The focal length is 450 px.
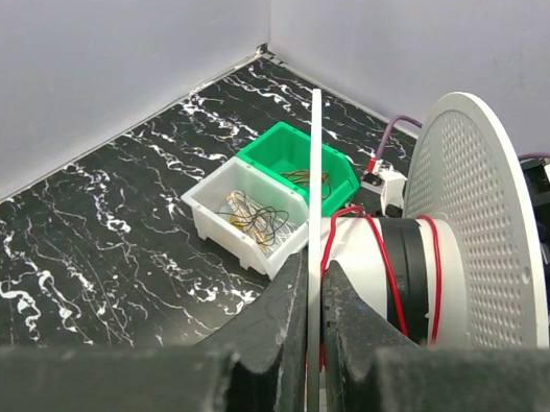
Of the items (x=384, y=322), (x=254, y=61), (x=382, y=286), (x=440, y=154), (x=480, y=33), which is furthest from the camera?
(x=254, y=61)

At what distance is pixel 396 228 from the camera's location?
181 millimetres

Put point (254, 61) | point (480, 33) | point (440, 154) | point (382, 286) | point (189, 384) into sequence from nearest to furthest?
point (189, 384) → point (382, 286) → point (440, 154) → point (480, 33) → point (254, 61)

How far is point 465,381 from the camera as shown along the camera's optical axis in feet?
0.100

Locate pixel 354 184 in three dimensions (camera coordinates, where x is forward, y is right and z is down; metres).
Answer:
(0.771, 0.138, -0.038)

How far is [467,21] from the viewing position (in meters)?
0.750

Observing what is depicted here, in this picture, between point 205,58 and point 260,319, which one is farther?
point 205,58

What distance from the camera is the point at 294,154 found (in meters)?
0.831

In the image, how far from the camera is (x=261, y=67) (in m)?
1.065

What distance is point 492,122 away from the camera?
151 mm

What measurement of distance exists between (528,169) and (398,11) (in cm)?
49.0

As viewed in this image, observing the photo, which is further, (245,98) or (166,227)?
(245,98)

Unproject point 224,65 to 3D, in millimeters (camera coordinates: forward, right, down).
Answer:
(1052, -112, -323)

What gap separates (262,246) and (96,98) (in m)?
0.422

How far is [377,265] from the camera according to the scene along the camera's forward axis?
0.563ft

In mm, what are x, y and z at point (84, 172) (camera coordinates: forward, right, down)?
(837, -336, -59)

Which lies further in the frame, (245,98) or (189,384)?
(245,98)

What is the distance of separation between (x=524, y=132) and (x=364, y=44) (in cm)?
36.8

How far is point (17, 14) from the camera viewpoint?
686mm

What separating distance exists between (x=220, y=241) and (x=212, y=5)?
0.519m

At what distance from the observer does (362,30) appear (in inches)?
35.96

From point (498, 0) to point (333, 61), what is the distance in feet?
1.292

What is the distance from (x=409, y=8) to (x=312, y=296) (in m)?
0.828
